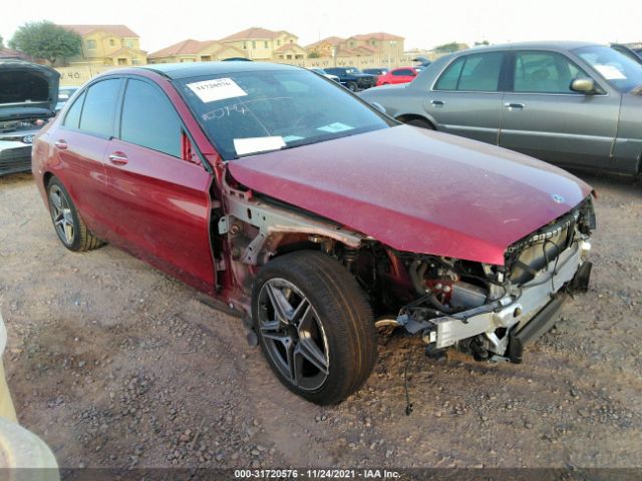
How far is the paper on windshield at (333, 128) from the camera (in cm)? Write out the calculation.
Edges: (316, 129), (354, 128)
Actual span ≈ 25.4 cm
Apparent span = √((354 − 316)² + (129 − 128)²) = 38 px
Focal length ≈ 500 px
Distance from the camera = focal length × actual span ÷ apparent span = 500 × 25.4 ÷ 38 = 334.2 cm
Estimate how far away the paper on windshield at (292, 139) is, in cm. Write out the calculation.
Edges: (283, 140), (303, 136)
Actual span ≈ 12.6 cm
Apparent span = √((303 − 283)² + (140 − 136)²) = 20 px
Distance from the camera = focal length × actual span ÷ apparent span = 500 × 12.6 ÷ 20 = 315.0 cm
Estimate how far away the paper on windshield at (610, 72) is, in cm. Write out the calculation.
Edges: (593, 65), (626, 78)
Actual span ≈ 38.2 cm
Apparent span = √((626 − 593)² + (78 − 65)²) = 35 px
Distance from the camera = focal length × actual span ÷ apparent span = 500 × 38.2 ÷ 35 = 545.7 cm
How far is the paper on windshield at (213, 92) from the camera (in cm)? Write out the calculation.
Edges: (186, 85), (247, 95)
Actual span ≈ 40.4 cm
Apparent span = √((247 − 186)² + (95 − 85)²) = 62 px
Distance from the camera = focal length × actual span ÷ apparent span = 500 × 40.4 ÷ 62 = 325.8 cm
